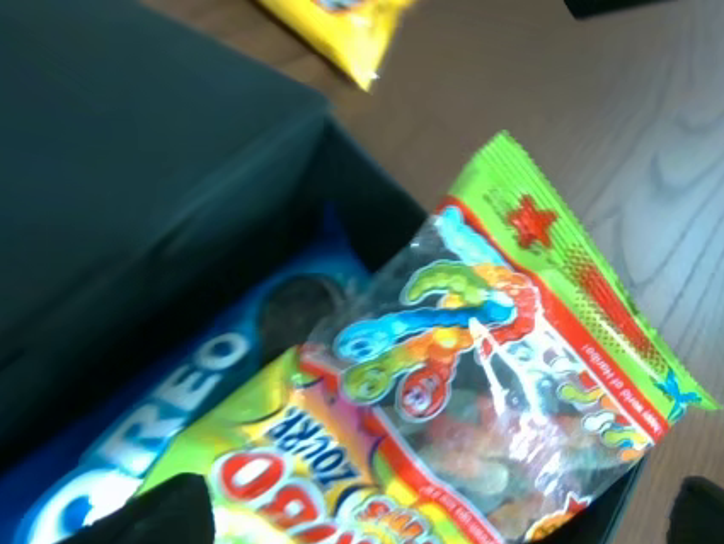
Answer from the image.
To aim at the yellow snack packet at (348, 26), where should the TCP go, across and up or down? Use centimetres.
4.5 cm to the left, 7.7 cm up
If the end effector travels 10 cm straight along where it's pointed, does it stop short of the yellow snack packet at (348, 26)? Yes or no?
yes
